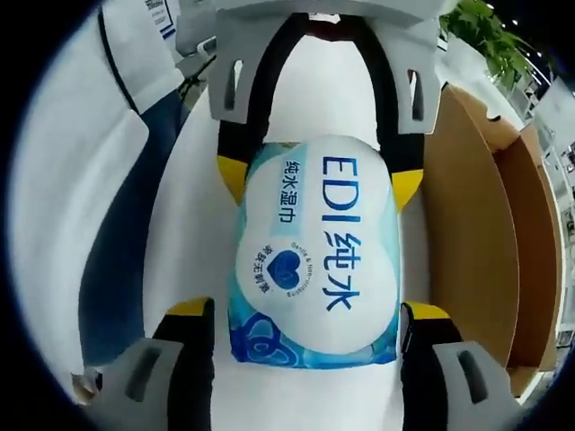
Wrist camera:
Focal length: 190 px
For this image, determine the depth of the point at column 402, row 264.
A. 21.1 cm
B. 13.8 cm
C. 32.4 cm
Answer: B
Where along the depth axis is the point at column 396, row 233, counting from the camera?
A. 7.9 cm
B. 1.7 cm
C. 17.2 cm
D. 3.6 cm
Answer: A
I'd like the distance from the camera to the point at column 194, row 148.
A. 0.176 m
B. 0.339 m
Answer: A
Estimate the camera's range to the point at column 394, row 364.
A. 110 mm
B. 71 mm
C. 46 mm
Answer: A
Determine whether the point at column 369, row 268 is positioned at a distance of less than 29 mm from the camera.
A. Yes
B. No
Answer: B
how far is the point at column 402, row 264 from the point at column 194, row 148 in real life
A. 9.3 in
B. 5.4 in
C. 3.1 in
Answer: A
